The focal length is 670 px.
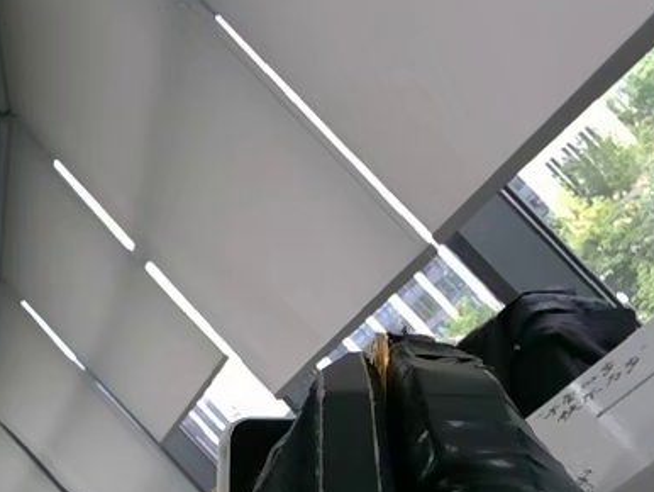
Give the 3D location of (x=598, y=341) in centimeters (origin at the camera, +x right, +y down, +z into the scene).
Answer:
(37.8, 13.5, 94.2)

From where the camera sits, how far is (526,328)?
36.87 inches

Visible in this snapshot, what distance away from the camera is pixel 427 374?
0.076 metres

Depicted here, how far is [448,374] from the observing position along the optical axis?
0.253 ft

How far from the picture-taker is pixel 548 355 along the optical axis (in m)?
0.915

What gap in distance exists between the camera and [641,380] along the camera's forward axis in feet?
0.854

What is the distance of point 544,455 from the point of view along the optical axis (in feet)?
0.223

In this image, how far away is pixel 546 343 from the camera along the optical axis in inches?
36.33

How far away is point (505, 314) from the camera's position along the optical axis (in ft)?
3.140

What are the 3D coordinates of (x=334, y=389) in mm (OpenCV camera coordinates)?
(1, 16, 76)

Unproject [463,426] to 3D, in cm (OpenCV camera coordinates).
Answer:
(1.4, 1.8, 6.7)

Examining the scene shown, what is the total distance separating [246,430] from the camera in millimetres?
206
